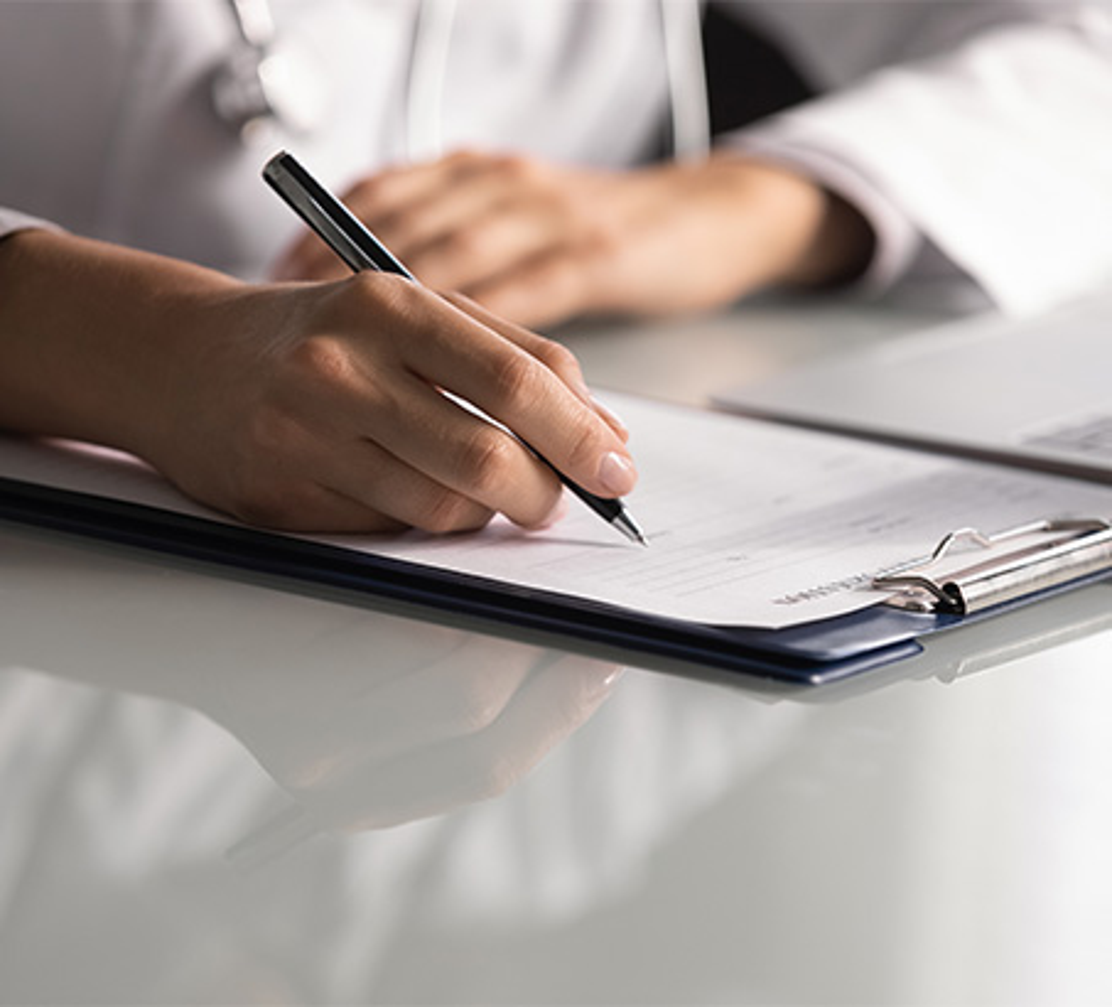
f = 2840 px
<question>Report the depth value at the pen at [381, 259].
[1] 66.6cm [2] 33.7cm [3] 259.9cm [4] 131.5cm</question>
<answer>1</answer>
